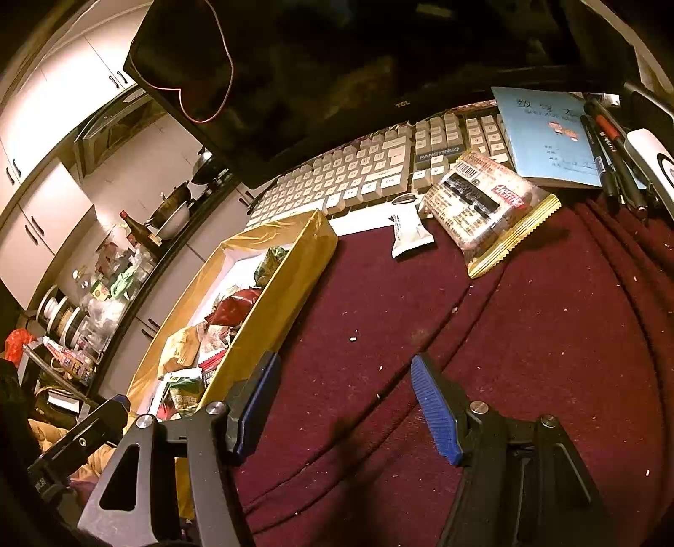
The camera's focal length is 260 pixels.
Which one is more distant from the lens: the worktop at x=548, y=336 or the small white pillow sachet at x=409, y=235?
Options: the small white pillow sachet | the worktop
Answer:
the small white pillow sachet
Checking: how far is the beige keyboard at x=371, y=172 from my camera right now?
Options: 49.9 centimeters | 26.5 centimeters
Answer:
26.5 centimeters
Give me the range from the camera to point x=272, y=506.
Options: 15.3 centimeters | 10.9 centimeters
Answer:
10.9 centimeters
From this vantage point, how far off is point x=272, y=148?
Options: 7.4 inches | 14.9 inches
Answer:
14.9 inches
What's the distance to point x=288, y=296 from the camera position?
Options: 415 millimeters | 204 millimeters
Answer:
204 millimeters
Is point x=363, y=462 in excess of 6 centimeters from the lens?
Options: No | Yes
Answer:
Yes
